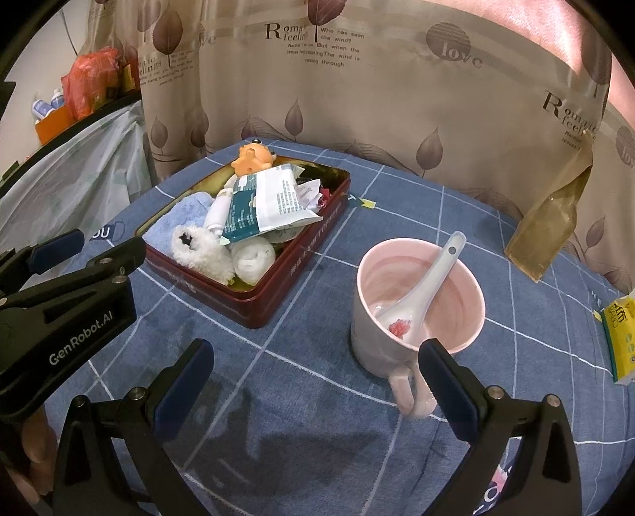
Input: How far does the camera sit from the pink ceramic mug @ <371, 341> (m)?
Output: around 0.15 m
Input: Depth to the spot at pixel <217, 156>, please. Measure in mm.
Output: around 428 mm
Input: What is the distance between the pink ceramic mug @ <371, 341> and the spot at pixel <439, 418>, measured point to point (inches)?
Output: around 4 in
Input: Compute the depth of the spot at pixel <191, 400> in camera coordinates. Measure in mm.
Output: around 73 mm
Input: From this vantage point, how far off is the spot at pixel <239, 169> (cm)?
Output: around 29 cm
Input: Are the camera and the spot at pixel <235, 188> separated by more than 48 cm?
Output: nope
